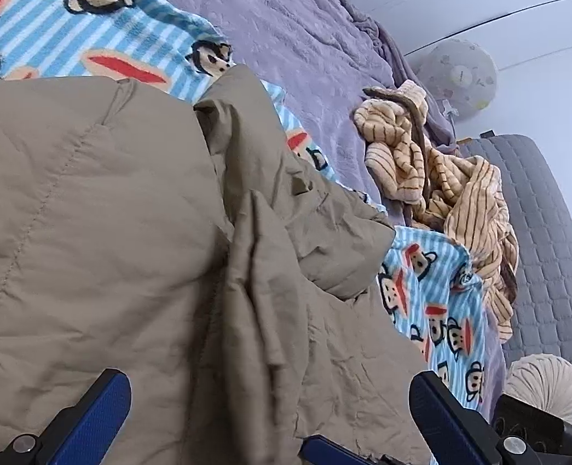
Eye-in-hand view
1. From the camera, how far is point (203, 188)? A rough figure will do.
About 7 inches.
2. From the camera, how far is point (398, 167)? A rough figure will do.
About 22 inches.
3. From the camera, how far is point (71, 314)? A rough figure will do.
About 4 inches.
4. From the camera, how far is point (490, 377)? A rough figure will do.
About 24 inches.
